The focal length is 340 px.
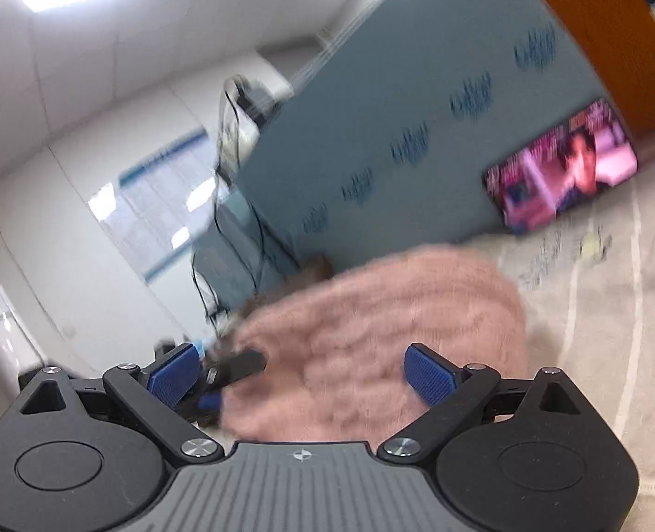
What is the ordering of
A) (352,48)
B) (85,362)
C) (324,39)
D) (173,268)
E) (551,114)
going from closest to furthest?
(551,114) < (352,48) < (85,362) < (173,268) < (324,39)

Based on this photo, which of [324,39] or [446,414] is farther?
[324,39]

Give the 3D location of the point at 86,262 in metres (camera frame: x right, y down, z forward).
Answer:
(-1.612, -0.022, 1.914)

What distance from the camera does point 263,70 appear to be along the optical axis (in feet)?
10.413

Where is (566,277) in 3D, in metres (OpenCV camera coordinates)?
(0.168, 0.008, 0.200)

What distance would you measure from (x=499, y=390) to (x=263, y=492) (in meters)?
0.067

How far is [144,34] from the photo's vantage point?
5.922ft

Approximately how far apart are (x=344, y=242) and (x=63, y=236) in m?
2.313

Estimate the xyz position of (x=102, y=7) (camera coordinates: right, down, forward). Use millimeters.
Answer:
(-1289, -1553, 1272)

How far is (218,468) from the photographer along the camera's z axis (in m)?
0.049

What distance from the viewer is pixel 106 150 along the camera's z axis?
84.91 inches

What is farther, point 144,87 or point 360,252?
point 144,87

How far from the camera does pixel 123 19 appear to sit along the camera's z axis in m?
1.506

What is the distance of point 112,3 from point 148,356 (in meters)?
2.282

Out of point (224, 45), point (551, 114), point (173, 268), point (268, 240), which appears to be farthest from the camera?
point (224, 45)

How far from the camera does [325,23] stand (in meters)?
3.625

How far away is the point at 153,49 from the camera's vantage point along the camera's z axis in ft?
6.693

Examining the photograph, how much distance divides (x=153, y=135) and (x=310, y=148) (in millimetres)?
2577

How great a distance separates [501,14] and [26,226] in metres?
2.726

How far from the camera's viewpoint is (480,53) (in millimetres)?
254

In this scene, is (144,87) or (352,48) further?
(144,87)

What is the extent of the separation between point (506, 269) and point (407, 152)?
16.0 cm

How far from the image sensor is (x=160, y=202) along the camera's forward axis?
228.8cm
